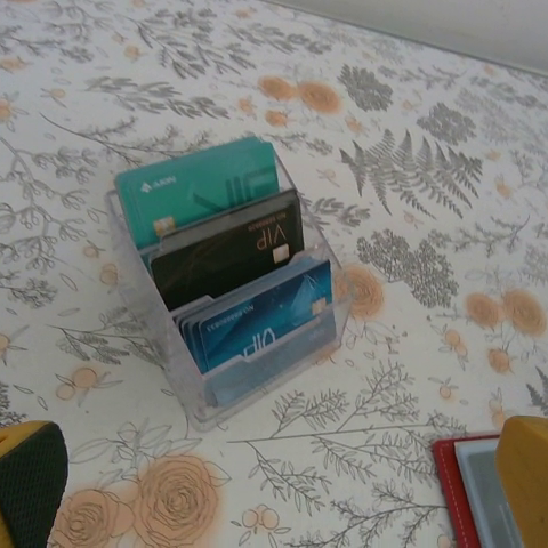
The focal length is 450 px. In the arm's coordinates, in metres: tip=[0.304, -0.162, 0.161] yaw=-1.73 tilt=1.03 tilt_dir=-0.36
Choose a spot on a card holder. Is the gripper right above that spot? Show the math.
Card holder: at (210, 396)
Going straight down, the gripper lands at: (184, 504)
Error right in the image ≈ 0.005 m
Error up in the image ≈ 0.044 m
Image right, in the arm's axes = (cos(yaw), sin(yaw)) = (cos(-1.73), sin(-1.73)) = (-0.159, -0.987)
Image up, in the arm's axes = (-sin(yaw), cos(yaw)) = (0.987, -0.159)
Move = error right × image right + error up × image up = 0.005 × (-0.159, -0.987) + 0.044 × (0.987, -0.159) = (0.043, -0.012) m
Target = tip + move = (0.304, -0.162) + (0.043, -0.012) = (0.347, -0.174) m
Distance to move = √(0.043² + (-0.012)²) = 0.045 m
Lined up (within 0.02 m)? 0.045 ≥ 0.02, so no
